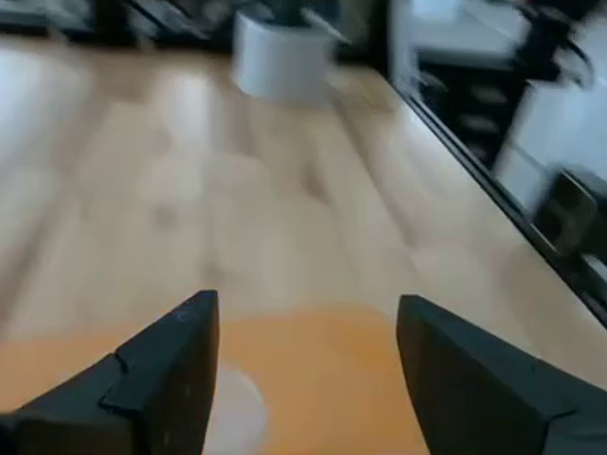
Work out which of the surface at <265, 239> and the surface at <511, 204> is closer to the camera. The surface at <265, 239>
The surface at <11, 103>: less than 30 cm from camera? No
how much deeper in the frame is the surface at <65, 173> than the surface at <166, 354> Approx. 27.6 cm
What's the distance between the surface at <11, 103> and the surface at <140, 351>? Approx. 46.5 cm
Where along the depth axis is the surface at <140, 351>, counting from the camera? Approx. 7.6 cm
